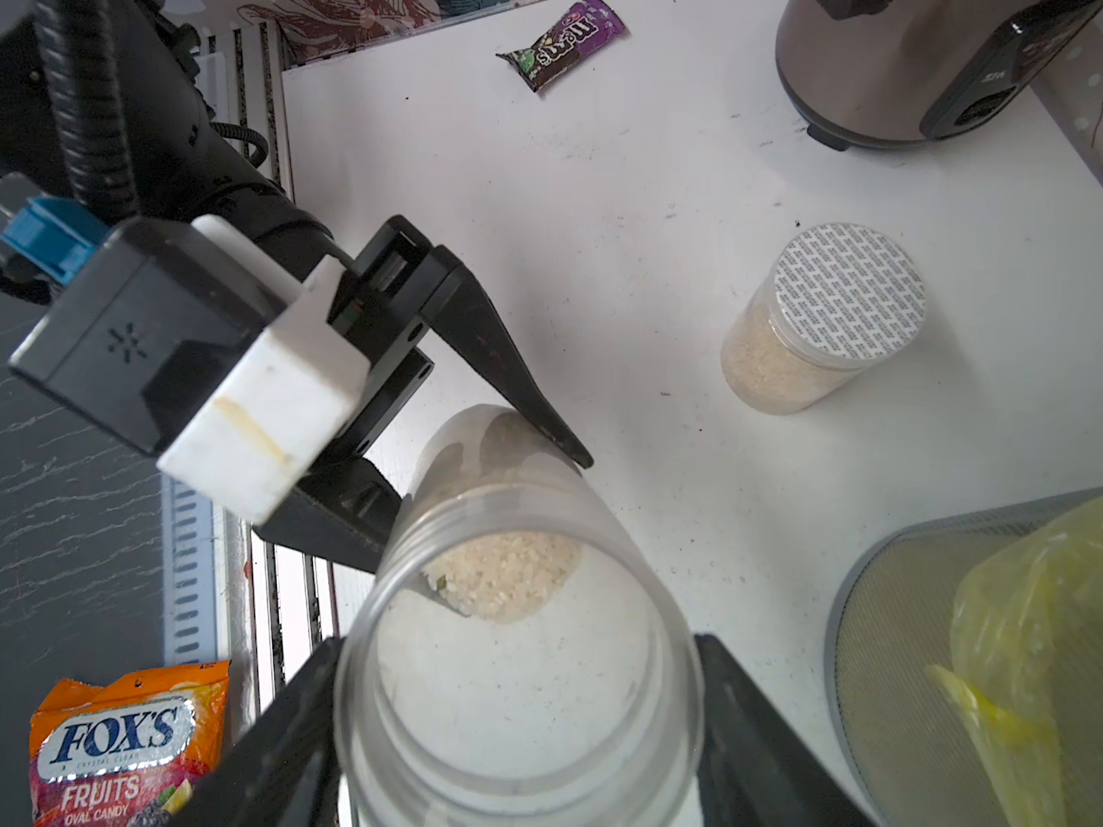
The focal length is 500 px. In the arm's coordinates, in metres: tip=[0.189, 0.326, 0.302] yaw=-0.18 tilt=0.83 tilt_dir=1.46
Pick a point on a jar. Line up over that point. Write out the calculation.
Jar: at (836, 310)
Spot straight below the gripper: (549, 600)
Gap right in the picture ≈ 0.170 m
Gap up in the picture ≈ 0.152 m
Picture right, in the arm's axes = (cos(yaw), sin(yaw)) = (cos(-0.18), sin(-0.18)) = (0.984, -0.179)
Picture up, in the arm's axes = (-sin(yaw), cos(yaw)) = (0.179, 0.984)
Move = gap right × picture right + gap up × picture up = 0.170 × (0.984, -0.179) + 0.152 × (0.179, 0.984) = (0.194, 0.119) m
Goal = tip + move = (0.189, 0.326) + (0.194, 0.119) = (0.383, 0.445) m
Length of the move = √(0.194² + 0.119²) = 0.228 m
Lined up to begin with (within 0.02 m)? 0.228 ≥ 0.02, so no
